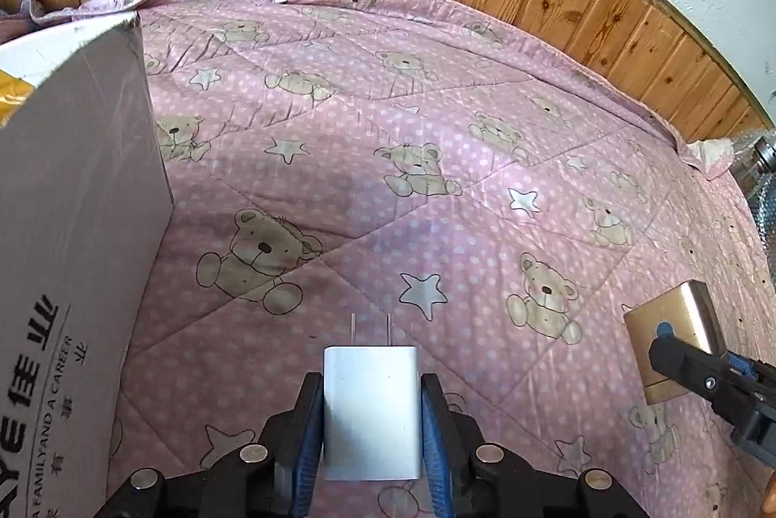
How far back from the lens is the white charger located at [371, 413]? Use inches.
Estimated at 4.1 inches.
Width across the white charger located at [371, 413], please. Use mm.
Looks like 29 millimeters.
